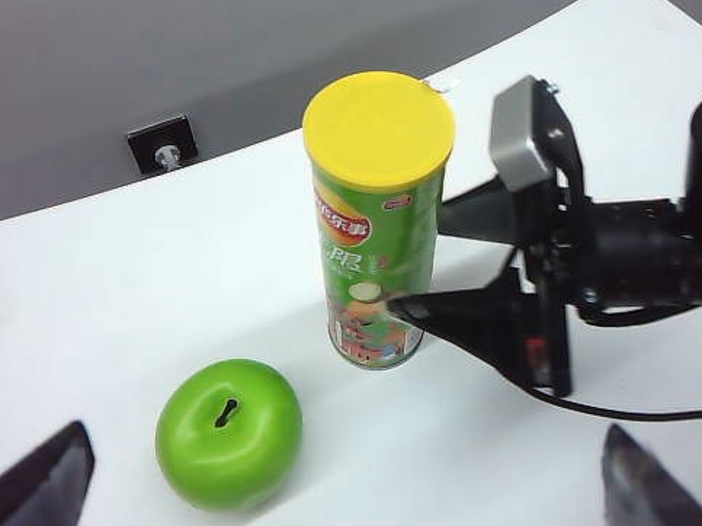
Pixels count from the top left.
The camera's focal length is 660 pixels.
**Question:** Viewed from the camera, which direction does the can @ (377, 130) move if it trades places with the apple @ (228, 429): left or right?
**Answer:** left

**Question:** If you widened the canvas to add room next to the apple @ (228, 429) on the side away from the can @ (377, 130), which edge would you extend, left or right?
**Answer:** left

